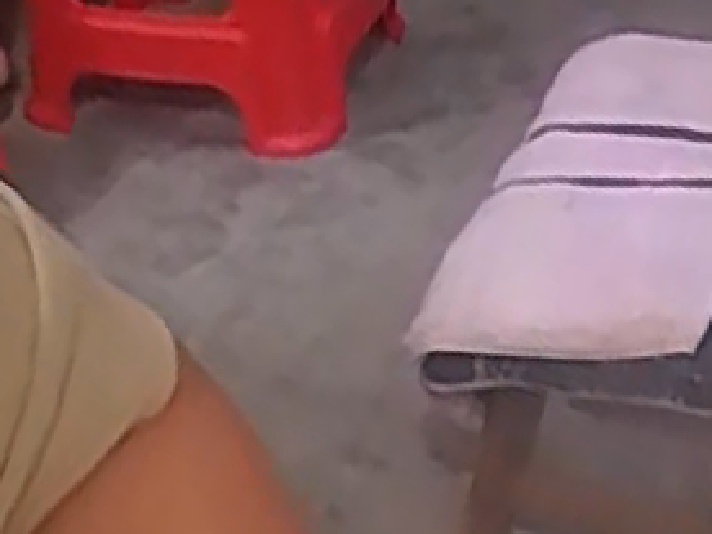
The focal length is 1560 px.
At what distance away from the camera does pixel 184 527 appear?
318 millimetres

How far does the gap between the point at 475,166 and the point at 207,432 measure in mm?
1260

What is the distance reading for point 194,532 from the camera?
0.318 m

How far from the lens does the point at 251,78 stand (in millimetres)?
1631

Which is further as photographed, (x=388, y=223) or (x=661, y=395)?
(x=388, y=223)

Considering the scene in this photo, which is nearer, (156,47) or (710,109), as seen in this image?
(710,109)

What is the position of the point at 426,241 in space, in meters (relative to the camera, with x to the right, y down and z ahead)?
(0.074, -0.027, 1.616)

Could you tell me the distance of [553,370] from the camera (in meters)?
0.906

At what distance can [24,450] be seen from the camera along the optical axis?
30.1 centimetres

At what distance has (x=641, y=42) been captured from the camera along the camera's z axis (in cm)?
114.8

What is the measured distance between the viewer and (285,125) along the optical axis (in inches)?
64.55

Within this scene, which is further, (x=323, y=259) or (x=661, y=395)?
(x=323, y=259)

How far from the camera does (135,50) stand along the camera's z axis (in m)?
1.683

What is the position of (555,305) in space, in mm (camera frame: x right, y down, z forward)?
(119, 23, 920)

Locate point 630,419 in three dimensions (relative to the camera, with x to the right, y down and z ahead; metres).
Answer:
(0.226, 0.125, 1.266)

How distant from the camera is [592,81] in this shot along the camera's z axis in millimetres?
1088

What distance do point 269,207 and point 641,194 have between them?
2.426 ft

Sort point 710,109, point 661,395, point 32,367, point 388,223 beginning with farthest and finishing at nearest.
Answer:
point 388,223
point 710,109
point 661,395
point 32,367

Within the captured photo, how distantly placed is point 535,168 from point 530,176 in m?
0.011

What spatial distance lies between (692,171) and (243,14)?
0.743 m

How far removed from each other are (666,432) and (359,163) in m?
0.525

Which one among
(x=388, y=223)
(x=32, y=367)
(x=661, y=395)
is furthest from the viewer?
(x=388, y=223)

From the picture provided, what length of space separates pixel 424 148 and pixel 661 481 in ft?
1.614
